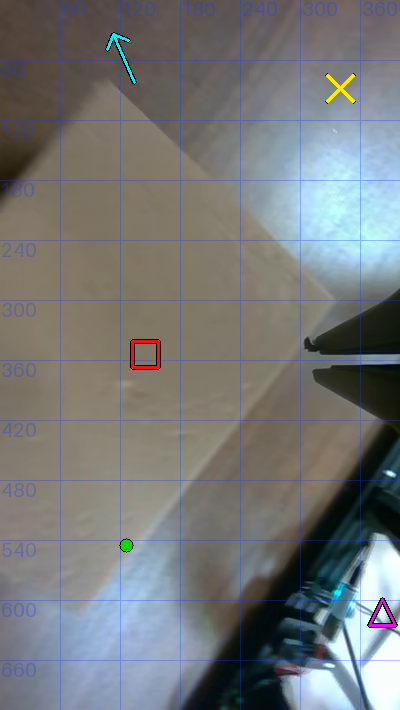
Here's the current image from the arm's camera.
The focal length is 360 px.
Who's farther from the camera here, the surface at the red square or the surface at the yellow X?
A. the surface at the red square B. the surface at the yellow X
B

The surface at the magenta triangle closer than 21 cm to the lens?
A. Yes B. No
B

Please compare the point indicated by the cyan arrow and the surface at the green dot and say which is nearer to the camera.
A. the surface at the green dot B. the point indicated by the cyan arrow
A

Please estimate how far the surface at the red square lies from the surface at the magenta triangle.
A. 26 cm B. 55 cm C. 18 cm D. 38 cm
B

